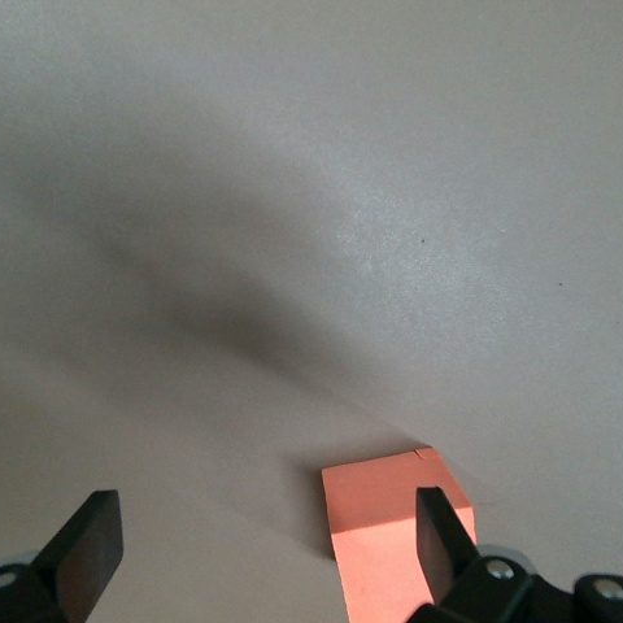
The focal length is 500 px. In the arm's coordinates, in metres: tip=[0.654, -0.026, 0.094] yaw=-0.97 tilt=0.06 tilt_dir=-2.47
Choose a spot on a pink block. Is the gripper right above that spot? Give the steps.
Pink block: pixel (370, 493)
Spot straight below the gripper: (278, 394)
Error right in the picture ~ 0.045 m
Error up in the picture ~ -0.039 m
Picture right, in the arm's axes = (cos(yaw), sin(yaw)) = (cos(-0.97), sin(-0.97)) = (0.565, -0.825)
Picture up, in the arm's axes = (-sin(yaw), cos(yaw)) = (0.825, 0.565)
Move = error right * picture right + error up * picture up = 0.045 * (0.565, -0.825) + (-0.039) * (0.825, 0.565) = (-0.007, -0.059) m
Goal = tip + move = (0.654, -0.026) + (-0.007, -0.059) = (0.647, -0.085) m
Length of the move = sqrt((-0.007)**2 + (-0.059)**2) = 0.059 m
Lined up (within 0.02 m)? 0.059 >= 0.02, so no
